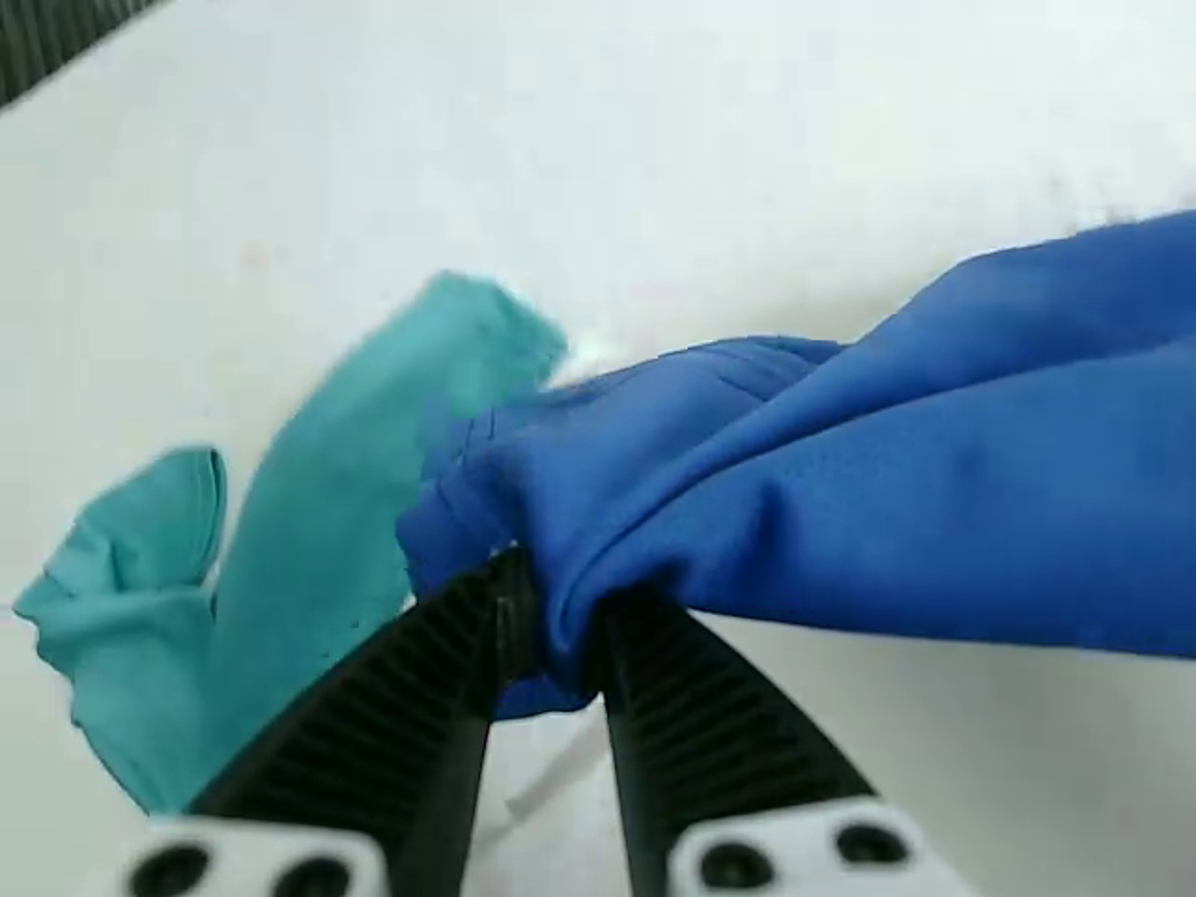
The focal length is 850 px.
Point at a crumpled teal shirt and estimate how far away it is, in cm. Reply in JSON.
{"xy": [281, 580], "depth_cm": 33.3}
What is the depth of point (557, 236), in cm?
32.9
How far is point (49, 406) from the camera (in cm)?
39.4
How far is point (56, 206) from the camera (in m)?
0.398
